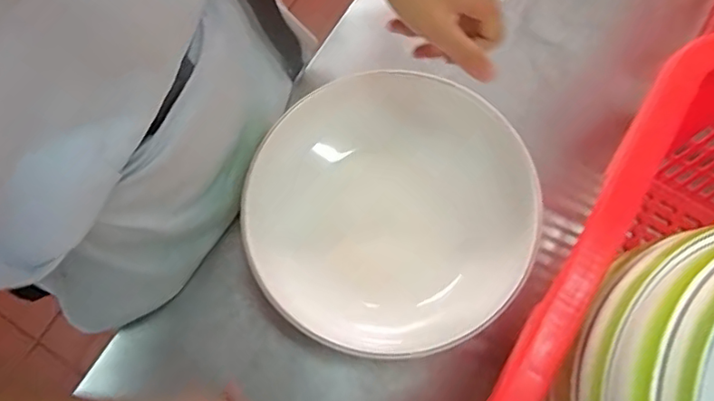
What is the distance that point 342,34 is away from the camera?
2.135ft

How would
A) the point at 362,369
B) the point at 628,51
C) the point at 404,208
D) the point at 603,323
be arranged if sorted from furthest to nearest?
the point at 628,51 → the point at 362,369 → the point at 404,208 → the point at 603,323

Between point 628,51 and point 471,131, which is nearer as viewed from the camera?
point 471,131

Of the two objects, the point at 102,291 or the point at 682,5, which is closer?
the point at 102,291

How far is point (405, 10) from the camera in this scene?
1.331ft

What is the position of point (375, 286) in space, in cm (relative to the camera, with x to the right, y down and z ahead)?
(1.6, 7.0, 48.7)

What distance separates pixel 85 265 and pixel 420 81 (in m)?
0.317

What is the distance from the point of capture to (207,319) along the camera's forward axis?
578 millimetres

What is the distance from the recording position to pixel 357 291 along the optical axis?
1.588ft

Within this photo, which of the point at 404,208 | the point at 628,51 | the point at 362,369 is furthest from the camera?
the point at 628,51

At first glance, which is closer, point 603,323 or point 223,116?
point 603,323

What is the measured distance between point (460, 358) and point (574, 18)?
1.299 ft

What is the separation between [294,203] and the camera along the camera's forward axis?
1.663ft

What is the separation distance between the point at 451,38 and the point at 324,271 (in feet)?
0.705

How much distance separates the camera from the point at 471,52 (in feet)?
1.369

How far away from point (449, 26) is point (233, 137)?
0.205 m

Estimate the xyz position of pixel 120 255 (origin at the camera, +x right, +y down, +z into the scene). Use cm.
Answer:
(-17.9, 4.1, 44.2)

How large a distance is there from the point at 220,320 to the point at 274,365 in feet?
0.222

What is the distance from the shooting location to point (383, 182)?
0.517 metres

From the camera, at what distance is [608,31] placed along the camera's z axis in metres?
0.648

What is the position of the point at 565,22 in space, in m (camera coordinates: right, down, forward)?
(0.239, -0.205, 0.647)

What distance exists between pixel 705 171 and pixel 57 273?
0.575 meters

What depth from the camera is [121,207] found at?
1.340 feet
